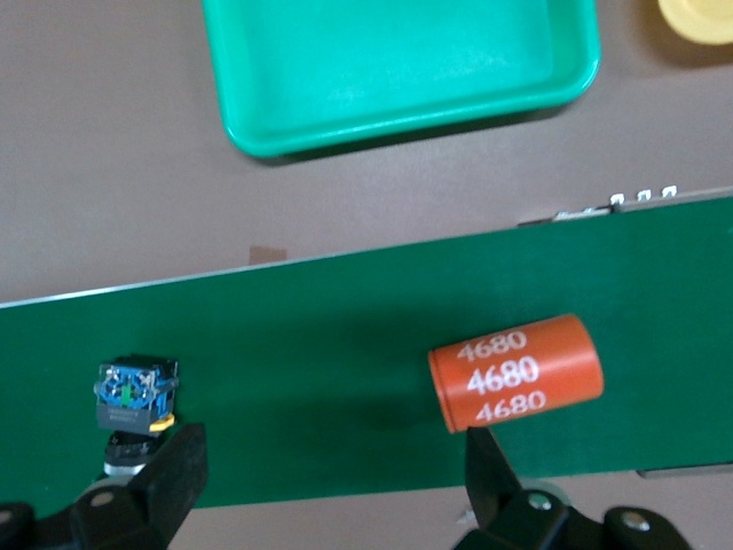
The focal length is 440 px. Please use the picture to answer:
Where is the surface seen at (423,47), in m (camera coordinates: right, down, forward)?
(0.038, -0.162, 0.311)

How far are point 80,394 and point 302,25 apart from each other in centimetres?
29.4

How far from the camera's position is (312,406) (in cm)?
27.0

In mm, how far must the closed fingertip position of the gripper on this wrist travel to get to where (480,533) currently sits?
83

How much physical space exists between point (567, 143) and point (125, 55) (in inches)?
13.11

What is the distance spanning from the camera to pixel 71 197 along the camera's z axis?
0.348 meters

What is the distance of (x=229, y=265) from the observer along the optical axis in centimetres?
34.1

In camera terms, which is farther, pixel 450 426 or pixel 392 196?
pixel 392 196

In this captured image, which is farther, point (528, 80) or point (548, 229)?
point (528, 80)

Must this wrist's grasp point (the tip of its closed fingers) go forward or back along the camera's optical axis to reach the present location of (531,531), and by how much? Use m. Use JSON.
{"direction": "back", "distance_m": 0.069}

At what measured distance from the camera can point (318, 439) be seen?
0.271m

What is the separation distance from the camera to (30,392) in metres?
0.287

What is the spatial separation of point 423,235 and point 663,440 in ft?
0.637

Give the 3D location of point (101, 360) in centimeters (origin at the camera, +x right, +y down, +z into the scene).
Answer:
(-17.1, 5.3, 28.0)

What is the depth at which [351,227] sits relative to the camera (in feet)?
1.080

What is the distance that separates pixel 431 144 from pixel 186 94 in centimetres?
18.7

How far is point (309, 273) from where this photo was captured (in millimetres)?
262

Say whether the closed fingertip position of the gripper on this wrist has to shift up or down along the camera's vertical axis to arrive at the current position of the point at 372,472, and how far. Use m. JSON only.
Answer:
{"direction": "down", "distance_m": 0.059}

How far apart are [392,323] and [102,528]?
0.182 m

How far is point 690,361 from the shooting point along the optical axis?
9.80 inches

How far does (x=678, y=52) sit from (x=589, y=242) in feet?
0.540

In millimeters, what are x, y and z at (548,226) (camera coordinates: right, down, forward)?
(100, -28, 248)

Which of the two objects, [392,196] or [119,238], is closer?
[392,196]

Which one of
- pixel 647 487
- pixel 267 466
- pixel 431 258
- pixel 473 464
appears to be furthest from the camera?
pixel 647 487

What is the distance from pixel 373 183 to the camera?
0.324 metres

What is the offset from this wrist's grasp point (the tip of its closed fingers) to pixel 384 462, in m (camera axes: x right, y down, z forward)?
(0.020, 0.053, 0.104)

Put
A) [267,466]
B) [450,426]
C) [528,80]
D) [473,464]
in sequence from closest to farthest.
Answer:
[473,464]
[450,426]
[267,466]
[528,80]
